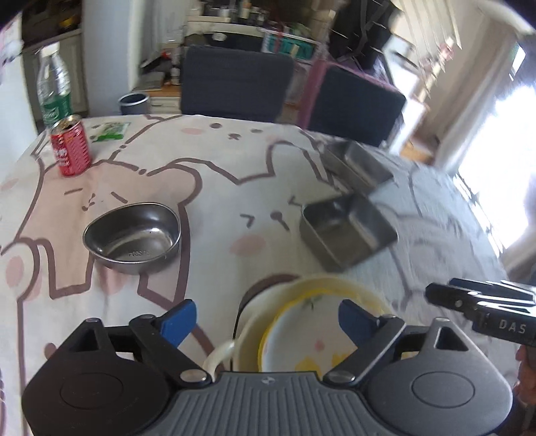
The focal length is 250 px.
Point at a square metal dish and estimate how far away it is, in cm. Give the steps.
Location: (345, 229)
Opposite edges: (329, 199), (364, 260)
Size in the image = √((364 − 329)² + (260 − 199)²) = 70 px
Actual size ≈ 10.4 cm
Depth = focal length × actual size / size in the image = 250 × 10.4 / 70 = 37.1 cm
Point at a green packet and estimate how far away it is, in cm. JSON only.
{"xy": [110, 130], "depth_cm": 40.2}
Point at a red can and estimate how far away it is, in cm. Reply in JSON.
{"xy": [67, 133], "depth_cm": 26.6}
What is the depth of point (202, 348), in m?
0.24
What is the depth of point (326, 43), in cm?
134.5
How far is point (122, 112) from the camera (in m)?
1.46
